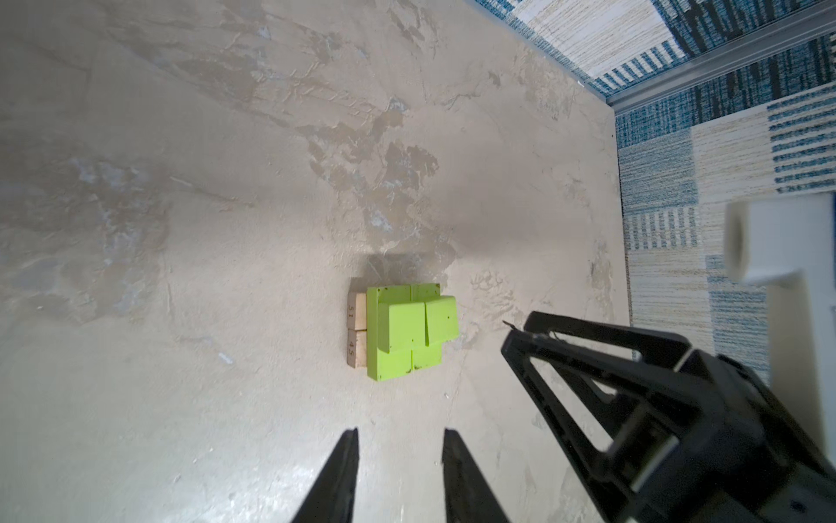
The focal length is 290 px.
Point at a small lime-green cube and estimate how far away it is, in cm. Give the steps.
Position in the image: (442, 320)
Endpoints: (438, 297), (443, 341)
Size in the image = √((443 - 438)² + (341 - 297)²) = 44 px
True size ≈ 3.1 cm
Depth = focal length · true size / size in the image = 290 · 3.1 / 44 = 20.4 cm
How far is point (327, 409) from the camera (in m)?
0.209
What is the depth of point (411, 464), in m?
0.247
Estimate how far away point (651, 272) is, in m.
0.560
